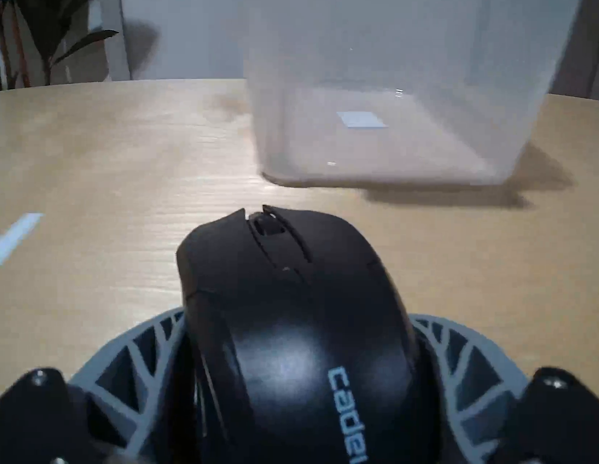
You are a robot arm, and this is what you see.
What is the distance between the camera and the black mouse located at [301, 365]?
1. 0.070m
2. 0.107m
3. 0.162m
1
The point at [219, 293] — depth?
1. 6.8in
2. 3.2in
2
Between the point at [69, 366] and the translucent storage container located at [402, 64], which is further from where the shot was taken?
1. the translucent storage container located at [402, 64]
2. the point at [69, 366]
1
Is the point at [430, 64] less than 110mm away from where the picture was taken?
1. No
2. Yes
1
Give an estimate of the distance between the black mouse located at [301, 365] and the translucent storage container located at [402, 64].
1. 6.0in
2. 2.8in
1
